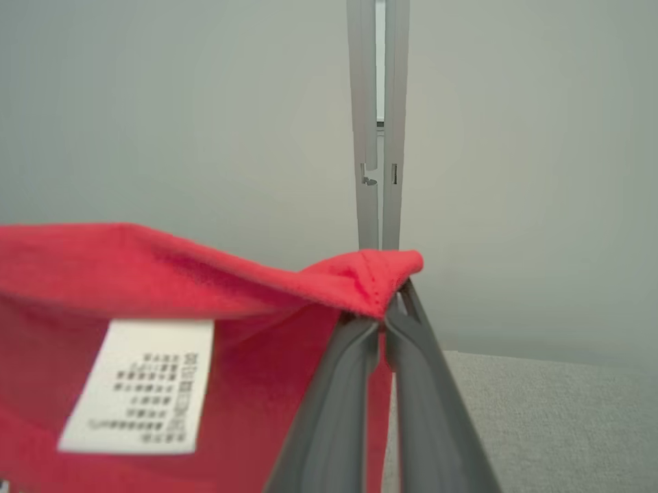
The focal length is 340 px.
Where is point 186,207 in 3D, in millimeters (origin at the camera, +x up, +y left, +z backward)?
(74, 270, -678)

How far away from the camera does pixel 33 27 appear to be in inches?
21.72

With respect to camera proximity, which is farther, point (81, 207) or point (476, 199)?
point (81, 207)

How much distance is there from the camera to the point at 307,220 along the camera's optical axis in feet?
2.090

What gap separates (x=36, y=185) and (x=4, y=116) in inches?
5.41

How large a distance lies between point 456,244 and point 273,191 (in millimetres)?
342

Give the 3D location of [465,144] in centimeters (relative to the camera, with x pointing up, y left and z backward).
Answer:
(15.8, -20.9, -50.0)

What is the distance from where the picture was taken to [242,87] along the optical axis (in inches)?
20.98

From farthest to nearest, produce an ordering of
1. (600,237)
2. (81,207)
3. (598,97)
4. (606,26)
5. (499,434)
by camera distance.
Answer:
(81,207), (600,237), (598,97), (606,26), (499,434)

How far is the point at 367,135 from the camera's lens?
1.738ft

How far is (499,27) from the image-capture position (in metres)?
0.413

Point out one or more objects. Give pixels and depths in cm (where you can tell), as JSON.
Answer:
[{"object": "metal post", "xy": [376, 103], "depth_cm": 50.2}, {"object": "care label", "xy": [136, 386]}, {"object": "plain grey wall", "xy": [616, 172], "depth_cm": 46.5}]

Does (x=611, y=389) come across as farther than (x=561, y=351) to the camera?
No

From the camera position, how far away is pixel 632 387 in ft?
1.116

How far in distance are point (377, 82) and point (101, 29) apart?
42.6 cm

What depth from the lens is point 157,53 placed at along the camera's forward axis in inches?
21.03

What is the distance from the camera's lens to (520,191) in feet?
1.694

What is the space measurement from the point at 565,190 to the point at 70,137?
86.0 centimetres
